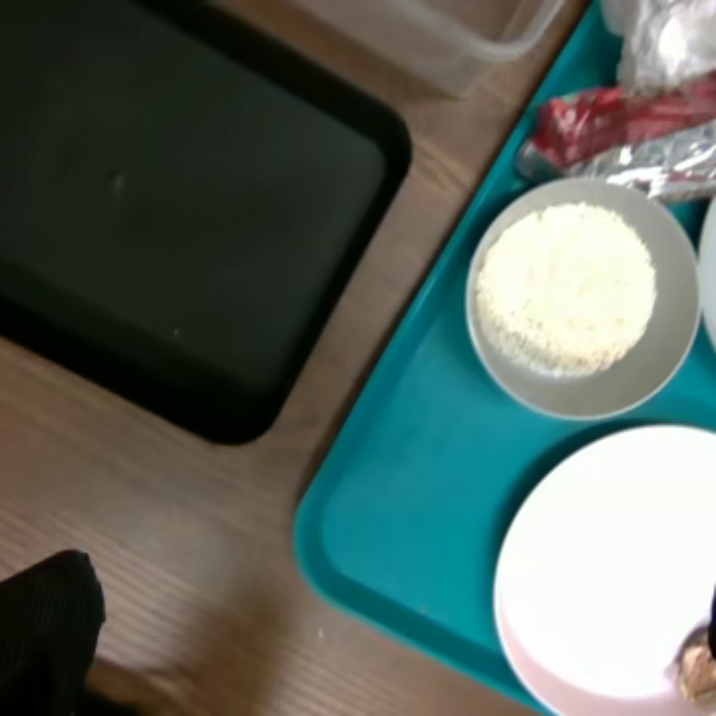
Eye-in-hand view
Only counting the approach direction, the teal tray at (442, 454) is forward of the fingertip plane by twenty-four centimetres.
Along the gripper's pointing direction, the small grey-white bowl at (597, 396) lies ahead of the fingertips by twenty-four centimetres.
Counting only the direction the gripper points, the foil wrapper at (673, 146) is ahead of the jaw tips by twenty-six centimetres.
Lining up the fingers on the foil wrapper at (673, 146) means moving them thirteen centimetres to the right and three centimetres up.
